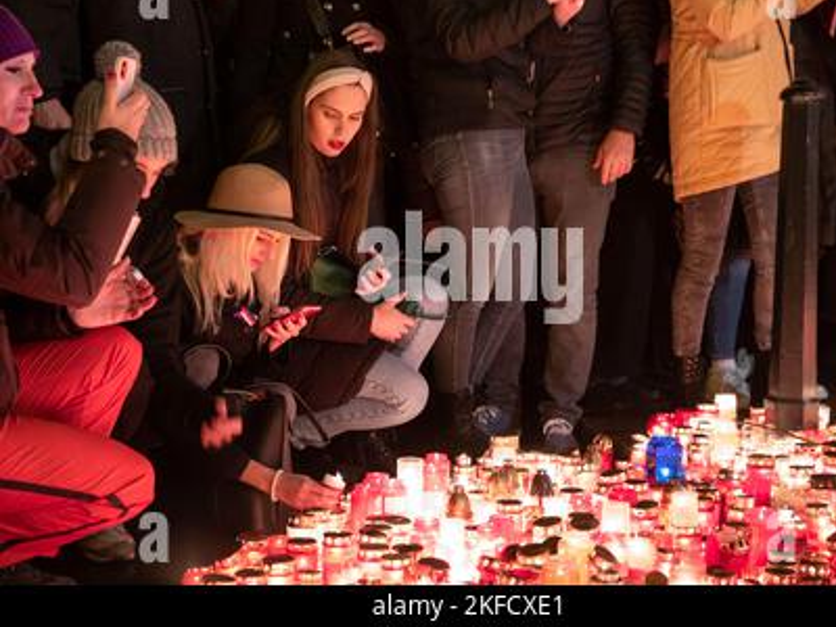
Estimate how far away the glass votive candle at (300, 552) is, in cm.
695.3
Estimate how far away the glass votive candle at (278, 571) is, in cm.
655.5
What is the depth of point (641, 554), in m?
7.084
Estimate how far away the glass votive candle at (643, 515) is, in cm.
761.5
